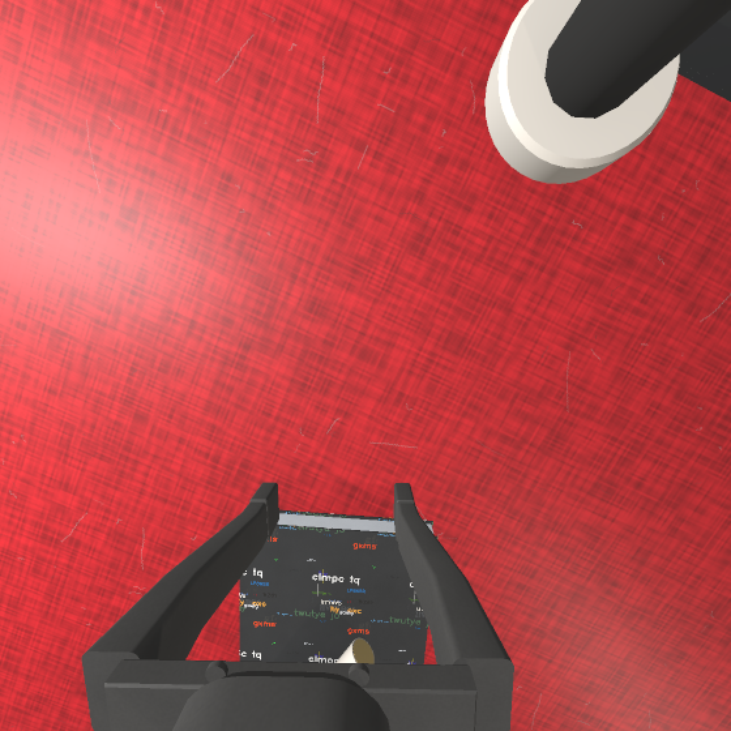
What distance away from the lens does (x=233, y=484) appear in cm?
20.0

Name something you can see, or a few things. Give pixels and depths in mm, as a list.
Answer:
- book (330, 593): 193 mm

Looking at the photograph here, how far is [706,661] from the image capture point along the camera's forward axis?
0.213m

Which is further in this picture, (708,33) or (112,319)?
(708,33)

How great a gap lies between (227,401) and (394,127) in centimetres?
19.6

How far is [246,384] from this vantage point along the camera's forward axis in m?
0.190

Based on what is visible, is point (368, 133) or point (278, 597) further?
point (278, 597)

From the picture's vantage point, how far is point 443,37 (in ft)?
0.523

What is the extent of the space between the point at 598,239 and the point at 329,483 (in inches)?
9.00

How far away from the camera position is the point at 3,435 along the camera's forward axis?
198 millimetres

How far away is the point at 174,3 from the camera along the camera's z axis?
0.159 m

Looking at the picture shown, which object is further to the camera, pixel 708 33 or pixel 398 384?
pixel 708 33

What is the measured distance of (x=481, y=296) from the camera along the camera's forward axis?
179 millimetres

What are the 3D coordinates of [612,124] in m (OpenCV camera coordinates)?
(0.125, -0.122, 0.146)

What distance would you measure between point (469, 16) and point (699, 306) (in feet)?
0.706

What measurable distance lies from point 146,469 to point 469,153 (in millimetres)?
289

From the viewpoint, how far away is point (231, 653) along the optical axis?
0.721 ft

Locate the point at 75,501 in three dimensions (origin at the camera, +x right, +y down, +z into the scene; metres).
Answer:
(-0.205, 0.097, 0.204)
